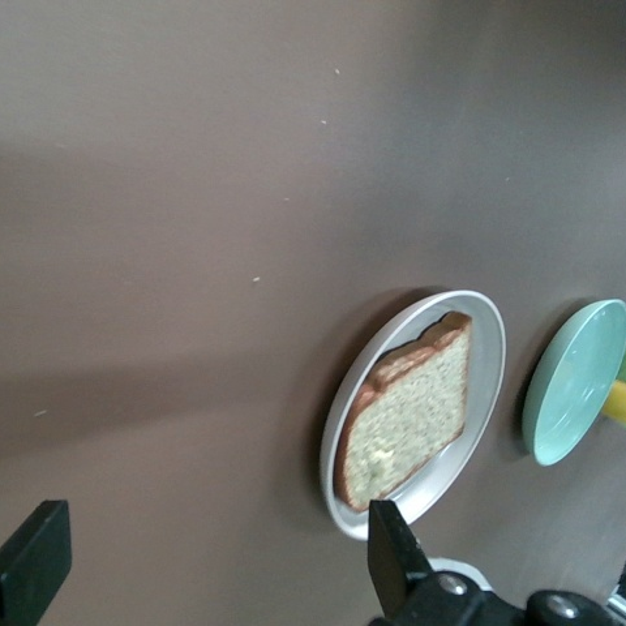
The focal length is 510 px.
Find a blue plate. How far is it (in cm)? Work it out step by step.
Position in the image: (578, 368)
Edges: (536, 461), (608, 300)
Size in the image = sqrt((608 - 536)^2 + (461 - 300)^2) = 176 px
Actual size: about 18.7 cm
Distance = focal length * actual size / size in the image = 510 * 18.7 / 176 = 54.2 cm
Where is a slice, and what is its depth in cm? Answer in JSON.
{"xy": [407, 414], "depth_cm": 36.0}
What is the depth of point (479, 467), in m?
0.524
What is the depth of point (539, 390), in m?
0.503
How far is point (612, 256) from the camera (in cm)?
55.3
